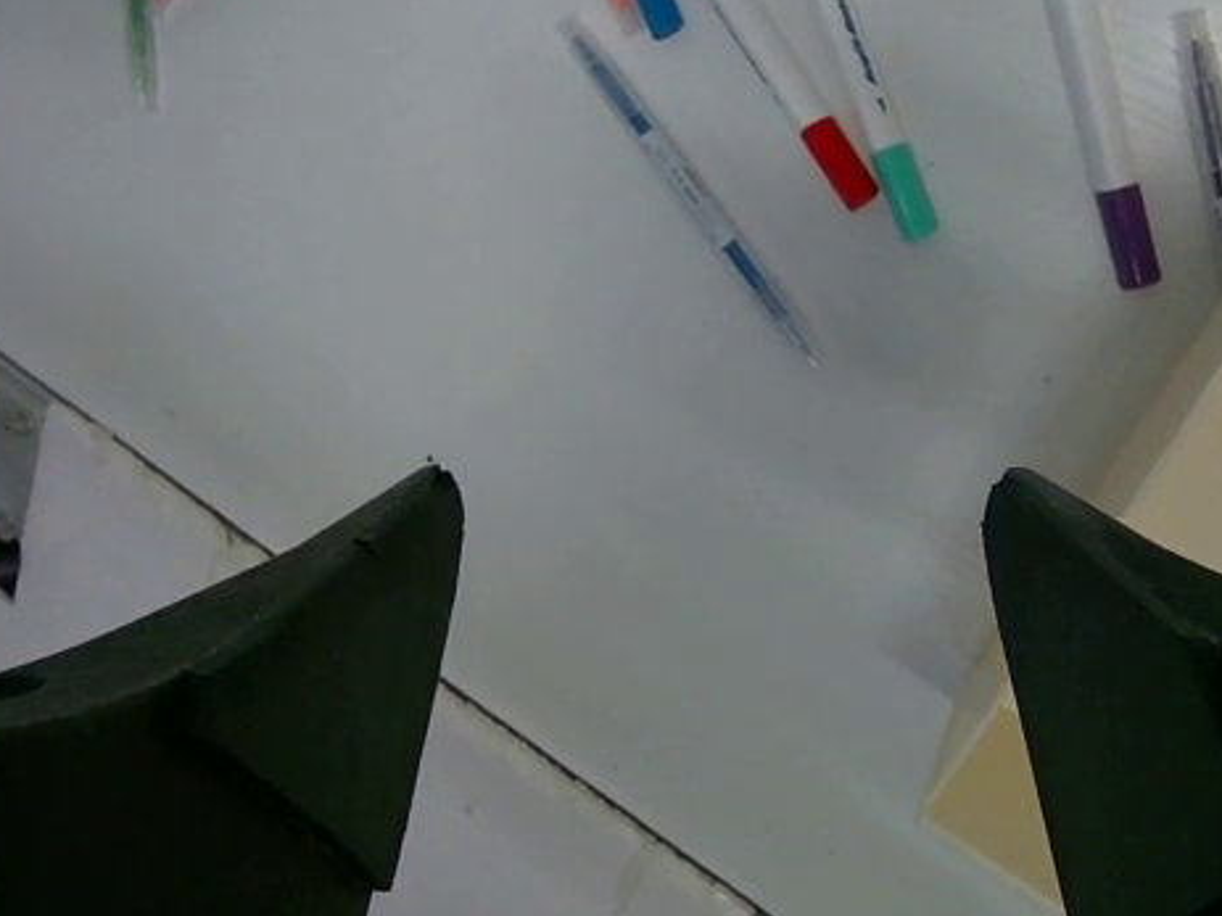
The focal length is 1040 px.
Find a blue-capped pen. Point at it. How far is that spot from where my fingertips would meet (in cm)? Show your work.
Where the fingertips would meet: at (723, 491), depth ~ 14.9 cm
Blue-capped pen: at (603, 69), depth ~ 36.5 cm
Forward = object depth - fingertip depth = 36.5 - 14.9 = 21.6 cm
Right of the fingertips ~ -4.6 cm
Down from the fingertips ~ -11.6 cm
Total distance = sqrt(forward**2 + right**2 + down**2) = sqrt(21.6**2 + (-4.6)**2 + (-11.6)**2) = 24.9 cm
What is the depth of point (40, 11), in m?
0.472
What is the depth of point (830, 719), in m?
0.374
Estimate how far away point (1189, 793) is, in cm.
8.4
